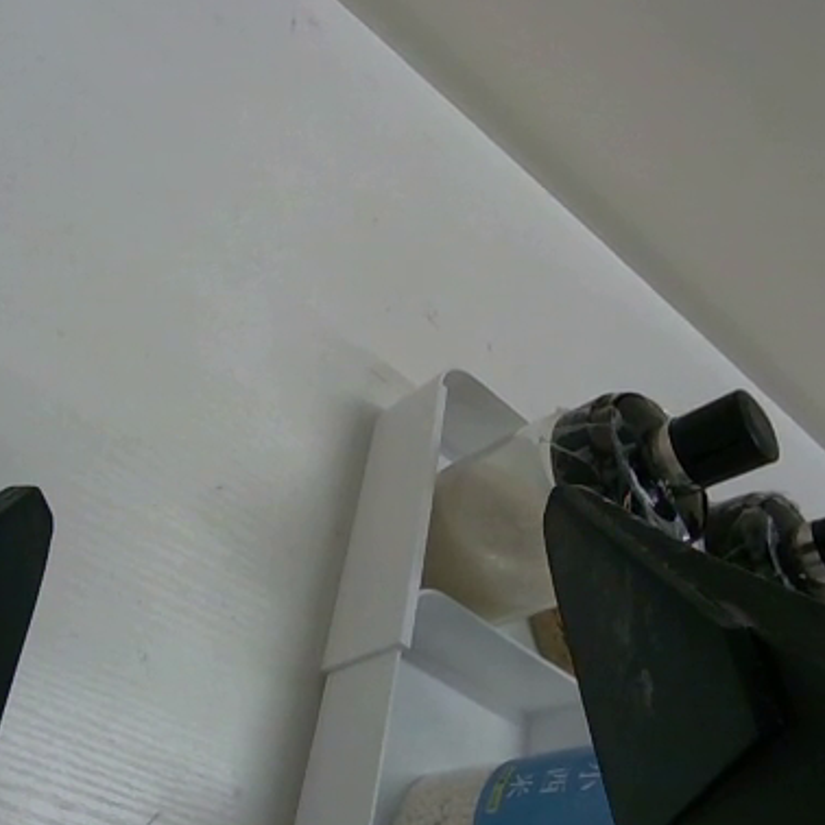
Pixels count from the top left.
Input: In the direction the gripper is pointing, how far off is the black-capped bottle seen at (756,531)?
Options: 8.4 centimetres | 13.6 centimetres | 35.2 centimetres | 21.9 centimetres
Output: 8.4 centimetres
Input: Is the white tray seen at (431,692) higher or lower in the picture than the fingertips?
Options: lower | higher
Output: lower
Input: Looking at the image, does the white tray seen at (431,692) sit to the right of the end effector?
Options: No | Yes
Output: Yes
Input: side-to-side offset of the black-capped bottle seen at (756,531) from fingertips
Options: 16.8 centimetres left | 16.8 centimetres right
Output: 16.8 centimetres right
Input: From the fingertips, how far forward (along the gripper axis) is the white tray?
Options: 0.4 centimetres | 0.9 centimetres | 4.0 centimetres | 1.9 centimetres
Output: 4.0 centimetres
